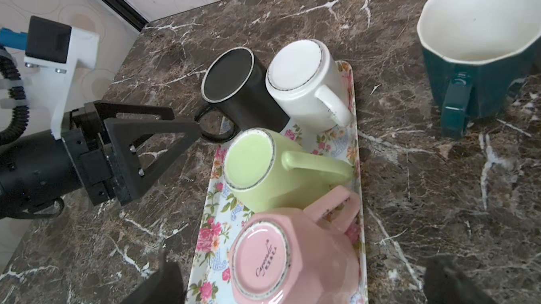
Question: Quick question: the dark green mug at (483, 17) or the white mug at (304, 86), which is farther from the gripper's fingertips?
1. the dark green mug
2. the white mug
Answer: 1

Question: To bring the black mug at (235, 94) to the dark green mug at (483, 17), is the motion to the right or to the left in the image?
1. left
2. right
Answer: 2

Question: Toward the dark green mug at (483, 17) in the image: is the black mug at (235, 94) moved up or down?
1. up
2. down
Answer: 1

